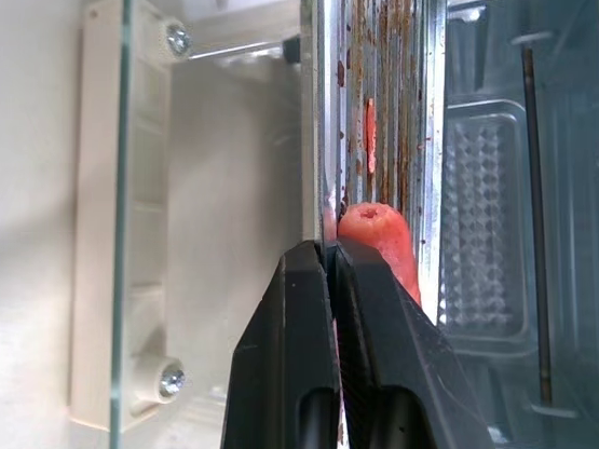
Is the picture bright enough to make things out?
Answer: Yes, it's well lit, though slightly soft.
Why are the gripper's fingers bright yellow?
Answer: They're black, not yellow.
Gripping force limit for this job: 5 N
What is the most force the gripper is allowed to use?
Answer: 5 N
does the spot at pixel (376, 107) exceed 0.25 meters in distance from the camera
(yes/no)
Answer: no
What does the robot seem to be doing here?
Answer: It seems to be handling a sausage on a metal roller grill.
